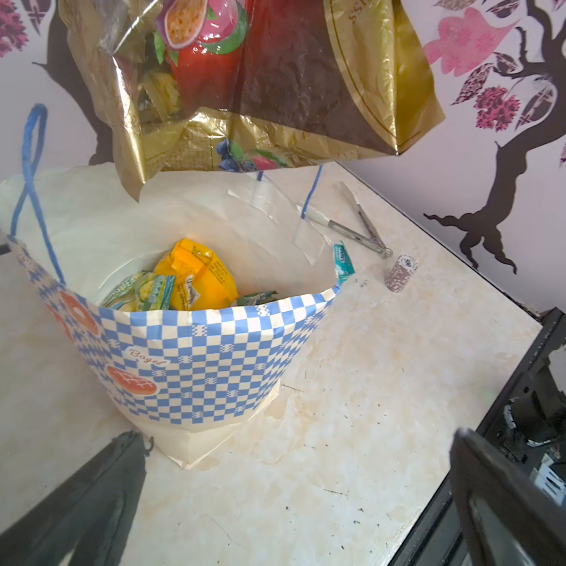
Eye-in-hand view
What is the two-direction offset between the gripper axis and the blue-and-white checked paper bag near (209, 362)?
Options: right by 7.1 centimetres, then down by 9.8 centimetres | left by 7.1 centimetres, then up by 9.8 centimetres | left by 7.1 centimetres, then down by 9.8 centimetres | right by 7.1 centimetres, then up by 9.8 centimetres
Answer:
left by 7.1 centimetres, then down by 9.8 centimetres
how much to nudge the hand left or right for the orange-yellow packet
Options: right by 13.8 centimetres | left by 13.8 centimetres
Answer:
left by 13.8 centimetres
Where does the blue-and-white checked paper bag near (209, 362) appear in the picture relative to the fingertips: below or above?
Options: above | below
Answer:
above
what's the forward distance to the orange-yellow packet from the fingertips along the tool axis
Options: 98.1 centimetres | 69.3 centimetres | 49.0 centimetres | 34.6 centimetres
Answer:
34.6 centimetres
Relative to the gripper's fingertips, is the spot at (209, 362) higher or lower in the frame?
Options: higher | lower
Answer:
higher
